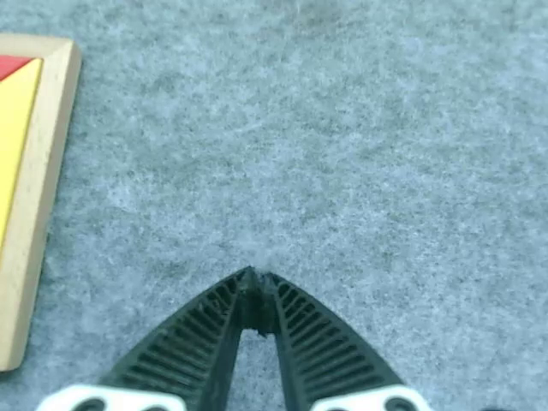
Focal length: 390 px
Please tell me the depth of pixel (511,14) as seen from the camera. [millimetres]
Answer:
Around 171 mm.
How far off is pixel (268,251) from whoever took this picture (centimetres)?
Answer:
14.3 cm.
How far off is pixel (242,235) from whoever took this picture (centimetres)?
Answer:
I'd estimate 14.4 cm.
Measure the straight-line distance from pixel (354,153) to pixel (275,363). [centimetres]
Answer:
Around 8.4 cm.
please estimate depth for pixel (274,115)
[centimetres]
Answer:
Roughly 15.5 cm.
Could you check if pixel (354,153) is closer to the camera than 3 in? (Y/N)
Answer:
N.
